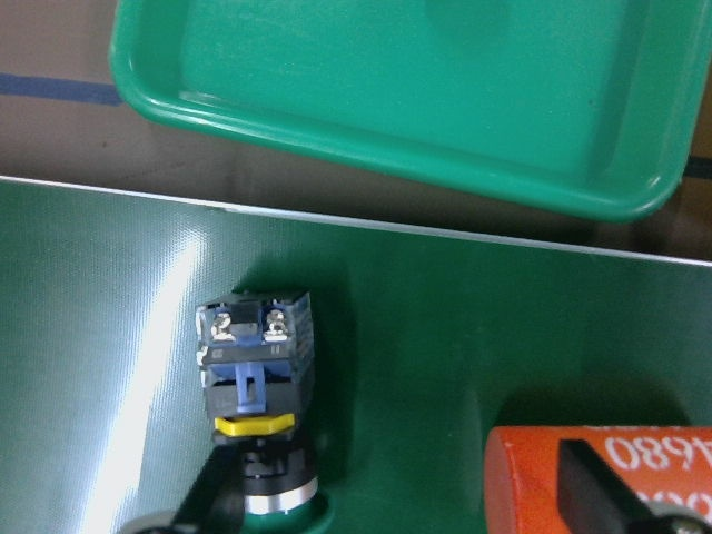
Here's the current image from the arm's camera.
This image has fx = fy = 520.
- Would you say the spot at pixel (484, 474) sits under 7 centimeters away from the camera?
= No
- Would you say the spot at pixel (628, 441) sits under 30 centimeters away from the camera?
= Yes
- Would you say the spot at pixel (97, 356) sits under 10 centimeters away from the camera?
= No
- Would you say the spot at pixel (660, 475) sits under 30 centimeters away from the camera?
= Yes
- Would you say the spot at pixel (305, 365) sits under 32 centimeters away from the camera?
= Yes
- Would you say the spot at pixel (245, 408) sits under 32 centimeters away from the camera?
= Yes
